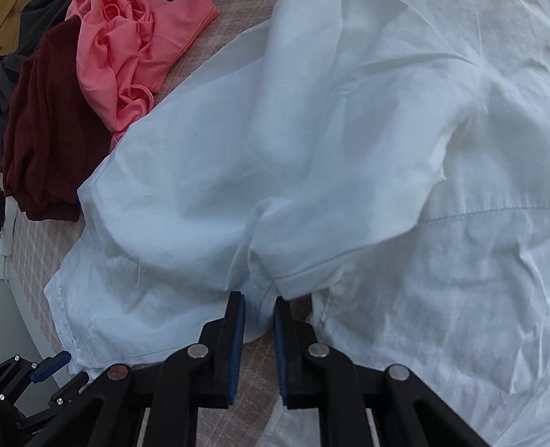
From the coral pink garment at pixel (127,51) to pixel (230,153) it is 10.5 centimeters.
The depth of pixel (201,62) exceeds that of pixel (266,328) by 3.0 centimeters.
Seen from the camera, pixel (266,306) lies at a depth of 11.4 centimeters.
The z-distance from the camera to the coral pink garment at pixel (127,51) is 12.6 centimeters.
When pixel (342,365) and pixel (460,141) are compared by distance to the camera, the closer is pixel (342,365).
The camera sees pixel (152,386) at a depth of 6.3 centimeters.
The range from the camera to pixel (230,153) is 12.8 centimeters.
